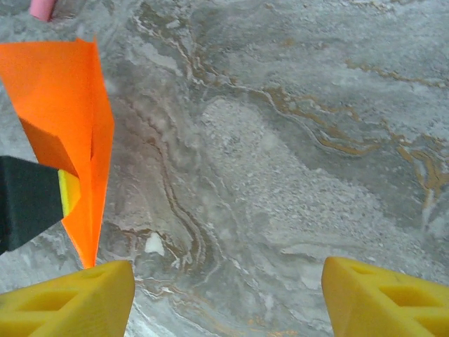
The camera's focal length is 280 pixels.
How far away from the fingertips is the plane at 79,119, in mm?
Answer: 182mm
